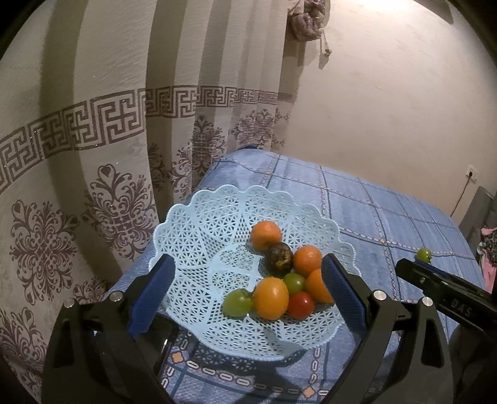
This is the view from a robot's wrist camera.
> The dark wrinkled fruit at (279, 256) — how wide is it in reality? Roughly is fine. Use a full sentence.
A gripper closing on the dark wrinkled fruit at (279, 256) needs an opening of about 36mm.
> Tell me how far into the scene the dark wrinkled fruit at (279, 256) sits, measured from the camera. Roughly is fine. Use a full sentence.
The dark wrinkled fruit at (279, 256) lies at roughly 202mm from the camera.
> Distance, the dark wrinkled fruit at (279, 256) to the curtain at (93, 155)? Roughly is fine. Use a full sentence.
The 3D distance between the dark wrinkled fruit at (279, 256) and the curtain at (93, 155) comes to 224mm.
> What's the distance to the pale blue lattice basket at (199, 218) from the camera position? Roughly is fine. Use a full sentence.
The camera sees the pale blue lattice basket at (199, 218) at a depth of 231mm.
